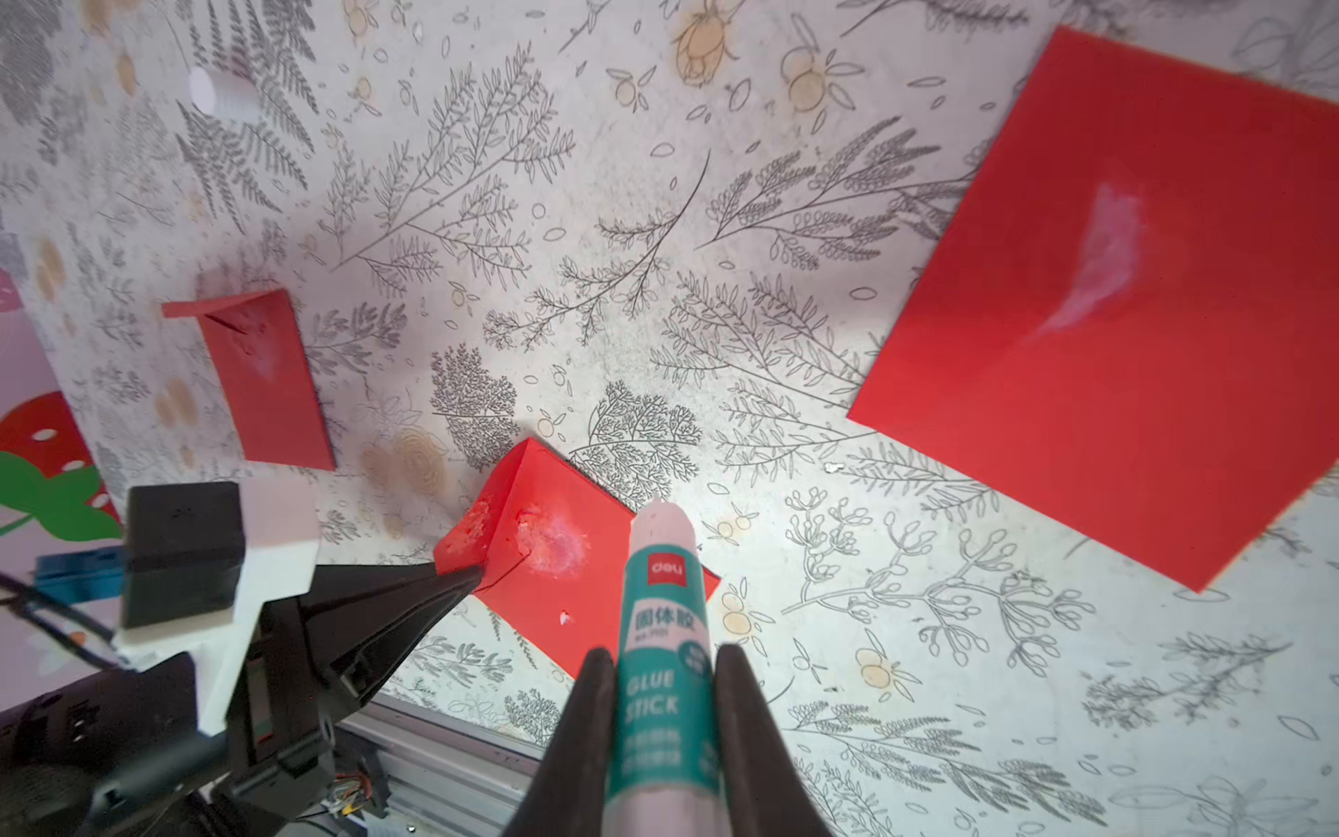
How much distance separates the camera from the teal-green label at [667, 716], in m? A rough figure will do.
0.07 m, roughly.
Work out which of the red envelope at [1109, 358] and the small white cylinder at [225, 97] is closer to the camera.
The red envelope sits closer.
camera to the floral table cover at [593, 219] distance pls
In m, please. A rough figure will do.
Depth: 0.19 m.
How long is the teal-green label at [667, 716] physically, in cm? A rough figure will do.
That's around 4 cm.
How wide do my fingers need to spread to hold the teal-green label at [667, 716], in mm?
Probably around 16 mm.
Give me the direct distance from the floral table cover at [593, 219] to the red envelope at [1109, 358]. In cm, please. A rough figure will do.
About 18 cm.
